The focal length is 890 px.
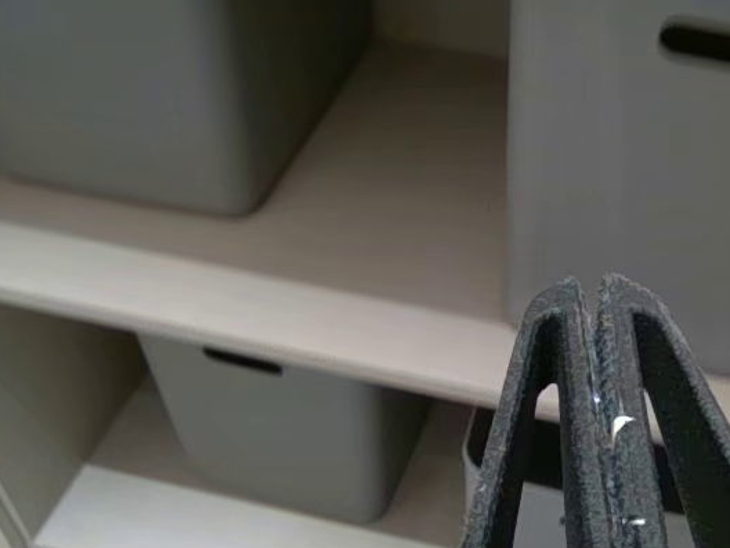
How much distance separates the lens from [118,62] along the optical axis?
675mm

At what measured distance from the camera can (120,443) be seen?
109.0cm

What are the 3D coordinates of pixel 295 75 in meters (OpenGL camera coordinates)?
(-0.054, 0.165, -0.781)

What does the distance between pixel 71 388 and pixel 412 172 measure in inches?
18.35

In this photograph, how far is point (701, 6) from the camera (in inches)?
17.08

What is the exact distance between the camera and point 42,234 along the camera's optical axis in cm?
76.1

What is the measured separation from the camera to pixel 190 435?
38.43 inches

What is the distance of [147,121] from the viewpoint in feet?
2.322

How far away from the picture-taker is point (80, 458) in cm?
106.3

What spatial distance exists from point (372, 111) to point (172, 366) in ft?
1.016

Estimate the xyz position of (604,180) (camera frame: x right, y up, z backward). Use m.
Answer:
(0.146, 0.057, -0.531)

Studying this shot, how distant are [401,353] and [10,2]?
35.7 centimetres

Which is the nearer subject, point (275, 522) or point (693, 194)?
point (693, 194)

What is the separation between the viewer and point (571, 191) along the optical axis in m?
0.546

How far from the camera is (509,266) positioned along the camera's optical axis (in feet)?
2.044

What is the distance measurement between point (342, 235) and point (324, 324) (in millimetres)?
98

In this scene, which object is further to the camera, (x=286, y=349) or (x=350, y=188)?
(x=350, y=188)

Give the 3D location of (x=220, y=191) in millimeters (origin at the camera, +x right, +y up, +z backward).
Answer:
(-110, 64, -743)

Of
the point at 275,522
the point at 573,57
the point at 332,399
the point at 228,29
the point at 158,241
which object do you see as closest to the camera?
the point at 573,57

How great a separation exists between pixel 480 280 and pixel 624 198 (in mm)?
191

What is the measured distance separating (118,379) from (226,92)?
1.744 ft

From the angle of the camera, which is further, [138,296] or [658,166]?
[138,296]

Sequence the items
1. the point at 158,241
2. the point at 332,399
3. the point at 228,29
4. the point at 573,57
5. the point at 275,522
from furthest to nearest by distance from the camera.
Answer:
the point at 275,522 > the point at 332,399 > the point at 158,241 > the point at 228,29 > the point at 573,57
